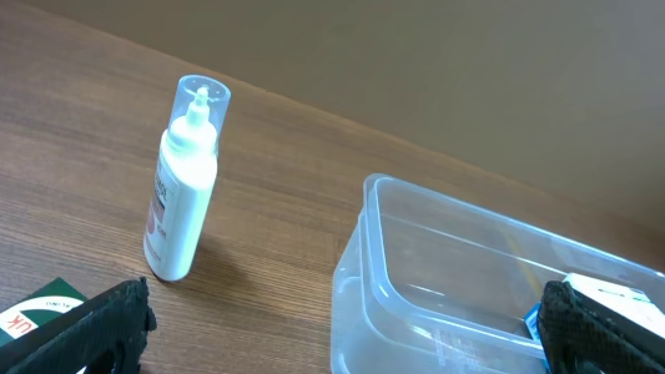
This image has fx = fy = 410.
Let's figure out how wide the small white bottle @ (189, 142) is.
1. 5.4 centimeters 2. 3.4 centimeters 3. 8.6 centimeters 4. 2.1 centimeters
2
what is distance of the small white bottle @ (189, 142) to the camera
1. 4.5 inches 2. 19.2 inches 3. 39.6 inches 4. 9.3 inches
4
